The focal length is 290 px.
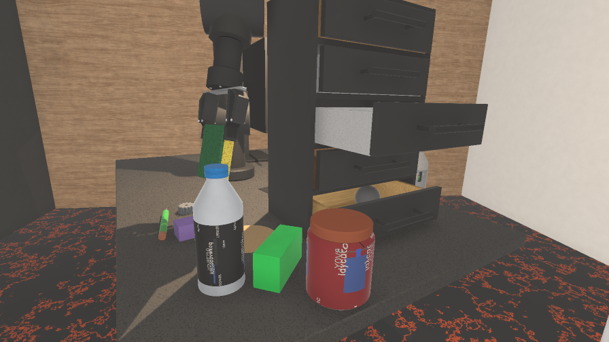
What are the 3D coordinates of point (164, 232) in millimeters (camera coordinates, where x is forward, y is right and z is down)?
(540, -257, 113)

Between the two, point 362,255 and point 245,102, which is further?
point 245,102

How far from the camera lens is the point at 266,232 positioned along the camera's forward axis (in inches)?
22.36

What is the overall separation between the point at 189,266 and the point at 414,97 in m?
0.533

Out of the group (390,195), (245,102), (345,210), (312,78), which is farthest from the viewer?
(390,195)

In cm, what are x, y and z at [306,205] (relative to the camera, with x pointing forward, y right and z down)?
(53.2, 0.4, 6.2)

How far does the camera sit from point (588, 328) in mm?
1591

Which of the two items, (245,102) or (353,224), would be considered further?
(245,102)

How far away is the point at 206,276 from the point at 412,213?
0.393 metres

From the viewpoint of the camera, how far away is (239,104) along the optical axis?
1.776ft

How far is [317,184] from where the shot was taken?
0.522 m

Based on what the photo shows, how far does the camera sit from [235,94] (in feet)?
1.771

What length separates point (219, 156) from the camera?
21.93 inches

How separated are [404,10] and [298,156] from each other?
32.8 centimetres

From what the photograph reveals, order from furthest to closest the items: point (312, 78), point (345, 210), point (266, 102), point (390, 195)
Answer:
point (266, 102)
point (390, 195)
point (312, 78)
point (345, 210)

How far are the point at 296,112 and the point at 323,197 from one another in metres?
0.223

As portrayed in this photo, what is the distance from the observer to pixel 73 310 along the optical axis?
163.2 cm

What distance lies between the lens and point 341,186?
0.547 m

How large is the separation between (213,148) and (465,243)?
20.07 inches

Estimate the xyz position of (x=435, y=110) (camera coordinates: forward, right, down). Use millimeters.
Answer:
(443, 197, -91)

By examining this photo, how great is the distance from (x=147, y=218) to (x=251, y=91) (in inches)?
26.76

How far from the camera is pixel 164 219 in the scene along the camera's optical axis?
59.4cm

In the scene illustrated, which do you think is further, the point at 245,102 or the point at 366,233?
the point at 245,102
